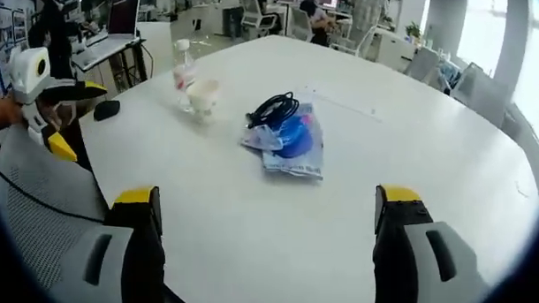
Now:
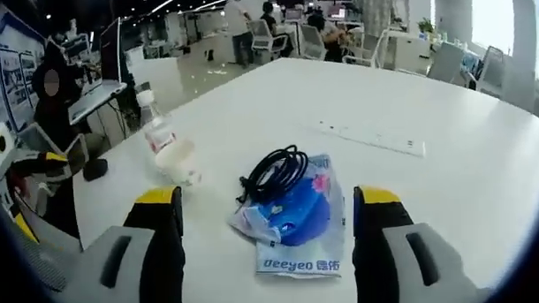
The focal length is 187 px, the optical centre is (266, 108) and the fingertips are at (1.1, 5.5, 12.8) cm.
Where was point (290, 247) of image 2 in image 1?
[286, 159]
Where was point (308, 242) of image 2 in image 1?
[298, 156]
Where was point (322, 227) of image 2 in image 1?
[308, 147]
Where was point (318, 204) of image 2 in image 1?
[305, 132]
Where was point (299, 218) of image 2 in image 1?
[293, 137]
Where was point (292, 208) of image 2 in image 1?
[287, 132]
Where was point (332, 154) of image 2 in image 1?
[314, 105]
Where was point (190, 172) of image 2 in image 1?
[213, 103]
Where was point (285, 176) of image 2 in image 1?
[283, 110]
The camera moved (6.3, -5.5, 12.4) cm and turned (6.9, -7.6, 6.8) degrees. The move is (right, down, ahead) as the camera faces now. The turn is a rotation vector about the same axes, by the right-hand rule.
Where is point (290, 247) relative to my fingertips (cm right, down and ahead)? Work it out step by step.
Match in image 1: (286, 159)
Lens distortion: too large to triangulate
Estimated depth: about 18.9 cm
Right of the camera: about 3.0 cm
Down from the camera: about 17.8 cm
From the fingertips = (right, down, depth) - fingertips = (3.0, 17.8, 18.9) - (1.1, 5.5, 12.8) = (1.9, 12.3, 6.1) cm
Is that point where the fingertips would close? no
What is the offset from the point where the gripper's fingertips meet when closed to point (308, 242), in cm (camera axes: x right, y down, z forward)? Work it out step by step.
Match in image 1: (298, 156)
Lens distortion: too large to triangulate
Estimated depth: about 19.2 cm
Right of the camera: about 5.4 cm
Down from the camera: about 17.4 cm
From the fingertips = (right, down, depth) - fingertips = (5.4, 17.4, 19.2) - (1.1, 5.5, 12.8) = (4.3, 11.9, 6.4) cm
Is that point where the fingertips would close? no
